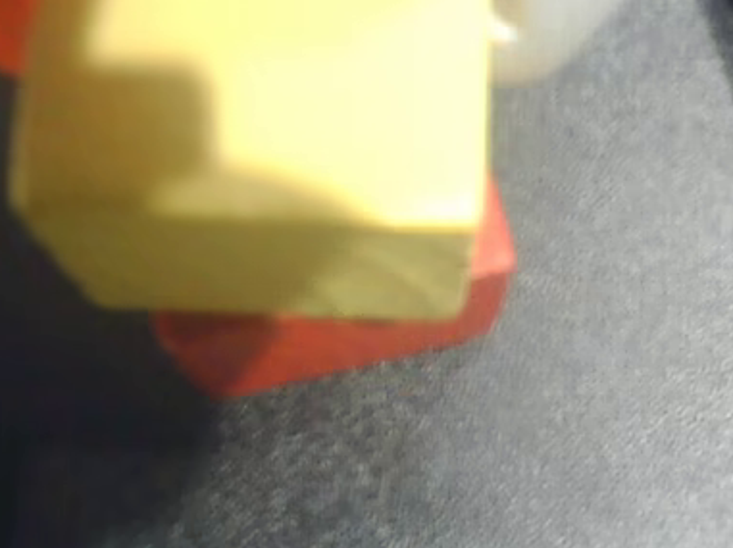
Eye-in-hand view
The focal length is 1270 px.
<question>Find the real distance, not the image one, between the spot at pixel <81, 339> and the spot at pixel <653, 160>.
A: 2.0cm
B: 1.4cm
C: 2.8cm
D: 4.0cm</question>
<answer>D: 4.0cm</answer>
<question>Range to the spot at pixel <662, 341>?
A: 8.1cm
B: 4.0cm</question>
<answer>A: 8.1cm</answer>
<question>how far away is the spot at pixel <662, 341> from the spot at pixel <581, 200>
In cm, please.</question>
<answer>1.1cm.</answer>
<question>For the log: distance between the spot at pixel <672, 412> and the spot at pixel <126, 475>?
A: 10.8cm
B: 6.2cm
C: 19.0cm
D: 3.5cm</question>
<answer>D: 3.5cm</answer>
